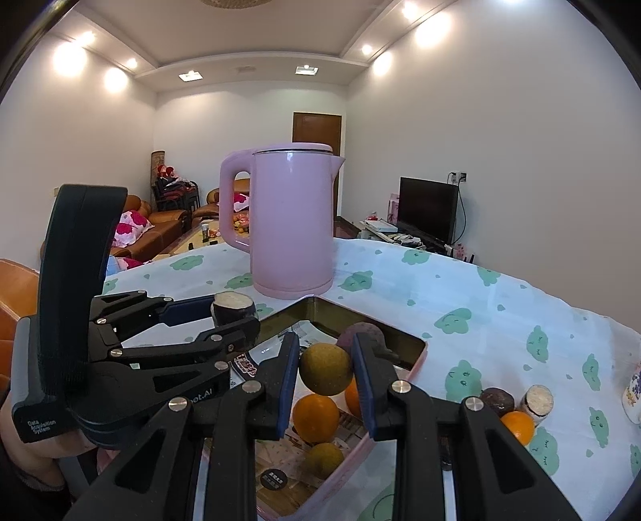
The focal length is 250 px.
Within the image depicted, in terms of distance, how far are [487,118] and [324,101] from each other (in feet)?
11.204

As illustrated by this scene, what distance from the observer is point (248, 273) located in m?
0.446

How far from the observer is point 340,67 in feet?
9.214

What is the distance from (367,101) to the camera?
287.3 centimetres

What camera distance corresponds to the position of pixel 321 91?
3537 millimetres

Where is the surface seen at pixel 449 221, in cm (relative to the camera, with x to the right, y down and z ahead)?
(89.3, -39.1, 156.4)

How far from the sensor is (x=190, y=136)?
130.74 inches

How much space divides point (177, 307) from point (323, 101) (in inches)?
184.68

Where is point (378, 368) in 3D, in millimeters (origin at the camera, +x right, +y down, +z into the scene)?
(22, 36, 90)

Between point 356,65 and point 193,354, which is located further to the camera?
point 356,65

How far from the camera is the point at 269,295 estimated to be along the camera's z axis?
37.5 centimetres

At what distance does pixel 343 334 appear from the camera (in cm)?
22.8

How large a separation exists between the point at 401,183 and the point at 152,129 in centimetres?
427.3

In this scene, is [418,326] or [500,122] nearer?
[418,326]

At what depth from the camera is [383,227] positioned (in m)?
2.217

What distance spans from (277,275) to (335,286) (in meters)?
0.104

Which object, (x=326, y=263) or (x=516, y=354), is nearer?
(x=516, y=354)
